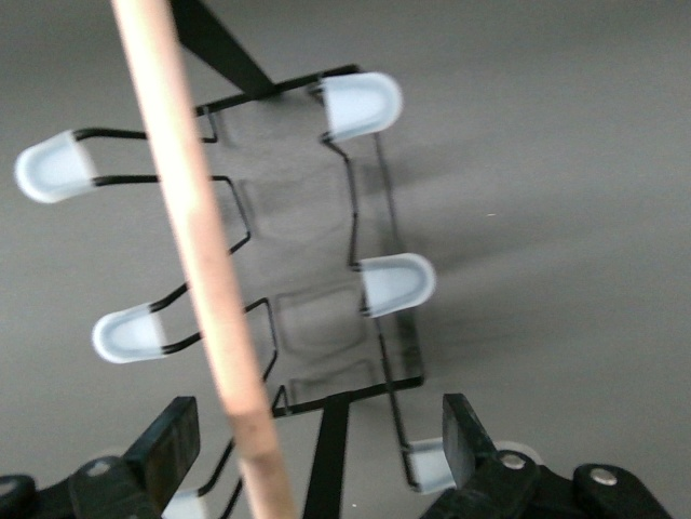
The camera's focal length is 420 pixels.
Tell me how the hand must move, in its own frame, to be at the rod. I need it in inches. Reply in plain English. In the tool frame, the rod is offset from the fingertips by 1.3 inches to the left, 2.6 inches up and 1.5 inches back.
